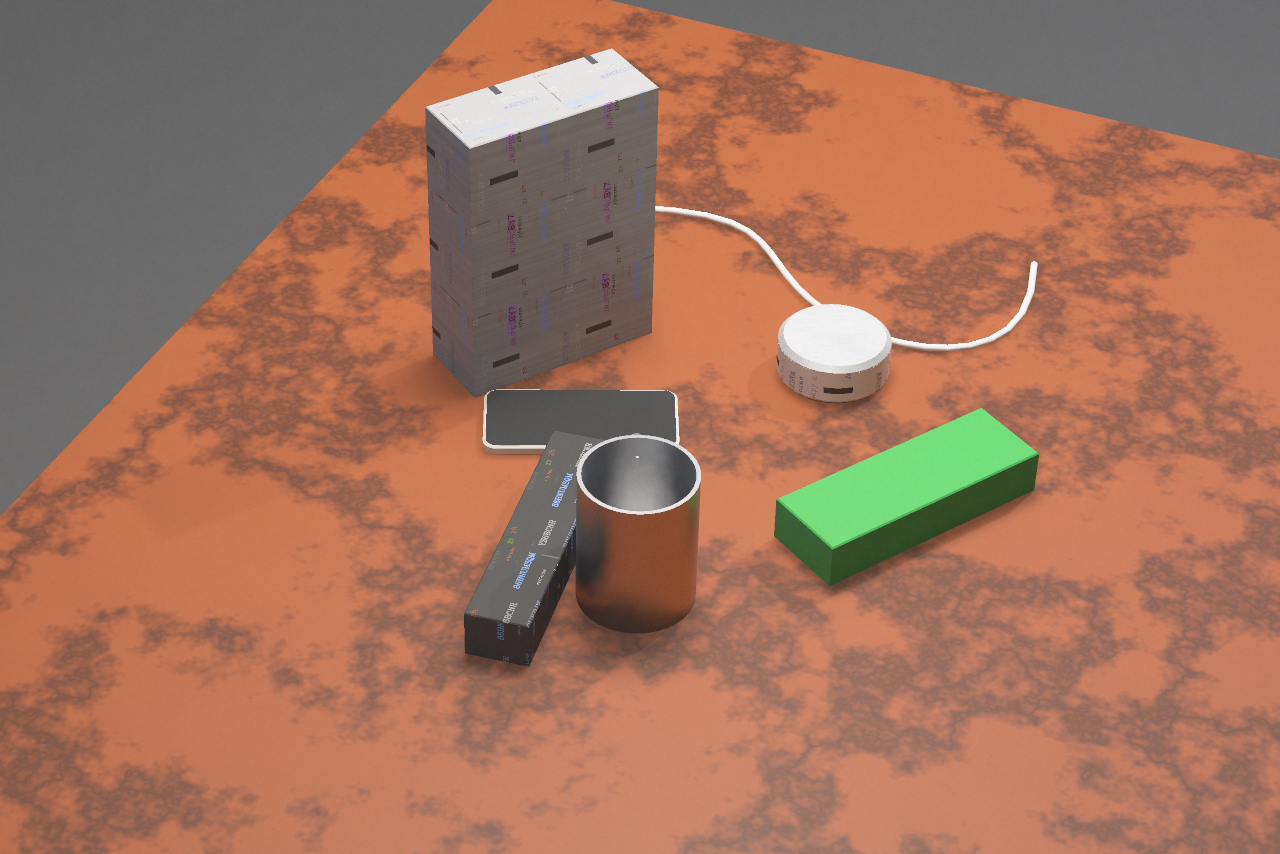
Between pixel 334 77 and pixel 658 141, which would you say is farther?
pixel 334 77

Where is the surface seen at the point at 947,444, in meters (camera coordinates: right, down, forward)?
(0.218, 0.012, 1.988)

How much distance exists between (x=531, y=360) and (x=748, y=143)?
37.1 centimetres

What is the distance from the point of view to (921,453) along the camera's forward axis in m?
1.980

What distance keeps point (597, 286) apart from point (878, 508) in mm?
295

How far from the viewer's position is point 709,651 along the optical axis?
1.868 metres

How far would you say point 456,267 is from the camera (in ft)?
6.645

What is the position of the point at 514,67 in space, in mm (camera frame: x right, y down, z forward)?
(-109, -314, 2443)

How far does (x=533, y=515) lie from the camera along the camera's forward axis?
1917 millimetres

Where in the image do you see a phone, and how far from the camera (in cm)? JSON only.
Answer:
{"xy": [575, 415], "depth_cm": 205.0}

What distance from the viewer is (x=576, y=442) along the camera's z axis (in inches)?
77.94

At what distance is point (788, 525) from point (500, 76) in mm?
657

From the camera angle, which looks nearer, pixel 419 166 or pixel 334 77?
pixel 419 166

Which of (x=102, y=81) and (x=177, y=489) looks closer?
(x=177, y=489)

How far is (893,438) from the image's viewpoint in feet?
6.725

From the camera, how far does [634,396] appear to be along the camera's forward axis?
2.069m

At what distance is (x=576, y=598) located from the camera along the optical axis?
1905mm

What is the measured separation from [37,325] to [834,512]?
161.0 cm
